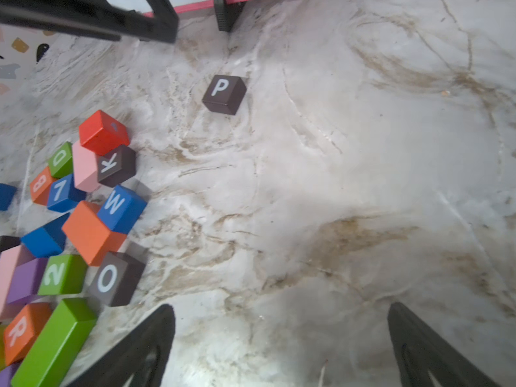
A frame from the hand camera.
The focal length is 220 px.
[INFO] the plain green block near (53, 352) vertical misalignment, end effector frame: 3.1 in down
[INFO] Euclidean distance to the purple cube near (30, 272) from fingertips: 9.6 in
[INFO] side shift to align with the plain green block near (53, 352): 6.4 in left
[INFO] the plain green block near (53, 352) approach depth from the fingertips: 1.1 in
